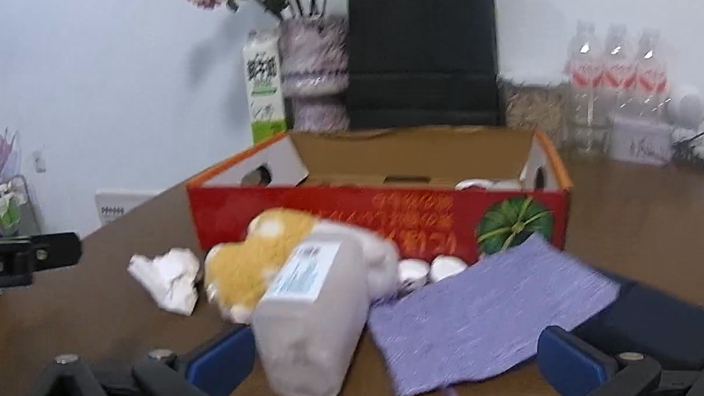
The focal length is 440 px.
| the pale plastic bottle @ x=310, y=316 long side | 10 cm. |
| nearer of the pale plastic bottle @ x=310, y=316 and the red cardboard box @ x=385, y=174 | The pale plastic bottle. |
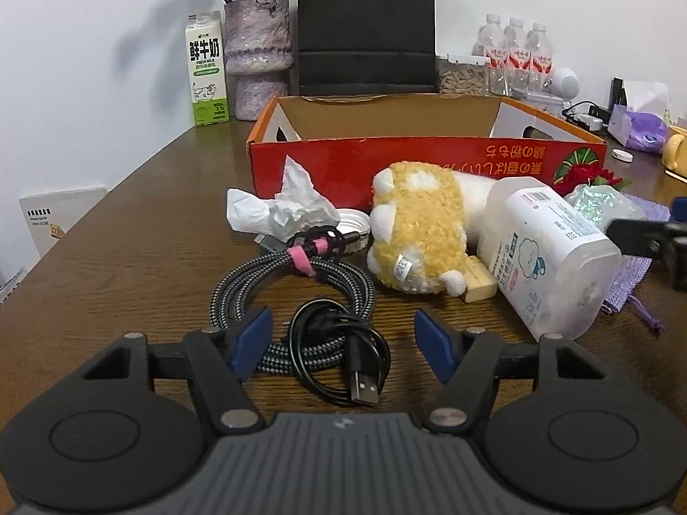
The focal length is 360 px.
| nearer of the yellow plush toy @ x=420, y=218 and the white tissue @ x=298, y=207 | The yellow plush toy. |
